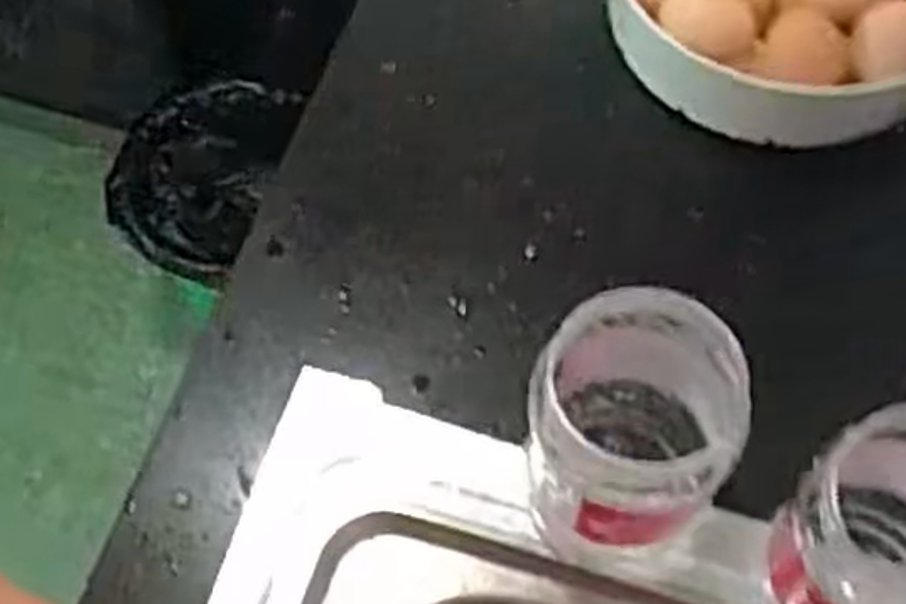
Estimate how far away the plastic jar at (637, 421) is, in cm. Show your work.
Opposite edges: (637, 286), (637, 555)
True size ~ 12.6 cm
Size in the image = 555 - 286 = 269 px
Focal length ~ 1190 px
Distance = focal length * true size / size in the image = 1190 * 12.6 / 269 = 55.7 cm
